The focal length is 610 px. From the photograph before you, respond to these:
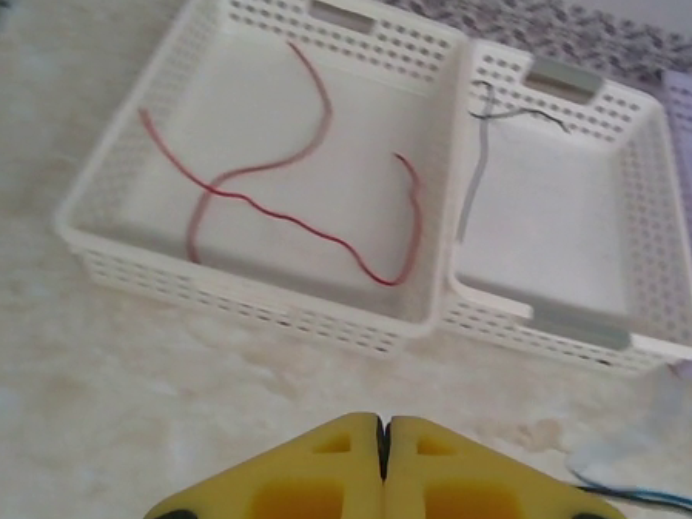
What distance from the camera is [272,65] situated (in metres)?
0.61

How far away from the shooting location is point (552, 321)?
428 mm

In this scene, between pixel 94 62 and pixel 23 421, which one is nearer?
pixel 23 421

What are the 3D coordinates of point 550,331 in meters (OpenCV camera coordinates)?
(0.148, 0.052, 0.433)

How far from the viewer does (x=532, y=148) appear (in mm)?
631

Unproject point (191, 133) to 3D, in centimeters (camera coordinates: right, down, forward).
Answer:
(-13.8, -11.3, 54.5)

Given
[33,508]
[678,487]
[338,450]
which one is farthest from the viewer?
[678,487]

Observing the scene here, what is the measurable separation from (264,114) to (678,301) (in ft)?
1.32

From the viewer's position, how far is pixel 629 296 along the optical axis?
55.1cm

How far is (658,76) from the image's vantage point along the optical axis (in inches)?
26.76

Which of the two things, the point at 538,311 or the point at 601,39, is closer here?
the point at 538,311

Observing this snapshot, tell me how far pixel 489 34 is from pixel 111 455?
54.8 centimetres

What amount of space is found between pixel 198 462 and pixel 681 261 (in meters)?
0.41

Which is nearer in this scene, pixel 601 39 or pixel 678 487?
pixel 678 487

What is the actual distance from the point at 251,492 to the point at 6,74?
0.58 m

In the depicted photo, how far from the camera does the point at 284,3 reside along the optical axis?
0.58 metres

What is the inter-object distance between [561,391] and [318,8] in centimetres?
41.8

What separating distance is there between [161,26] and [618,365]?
53.7cm

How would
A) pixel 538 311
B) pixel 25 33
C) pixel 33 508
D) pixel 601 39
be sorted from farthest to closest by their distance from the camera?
pixel 601 39, pixel 25 33, pixel 538 311, pixel 33 508

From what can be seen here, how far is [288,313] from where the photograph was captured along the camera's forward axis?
16.84 inches

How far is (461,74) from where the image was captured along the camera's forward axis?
0.55 m

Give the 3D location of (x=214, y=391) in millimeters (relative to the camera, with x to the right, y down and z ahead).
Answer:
(-91, 92, 436)

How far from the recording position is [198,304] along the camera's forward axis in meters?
0.45
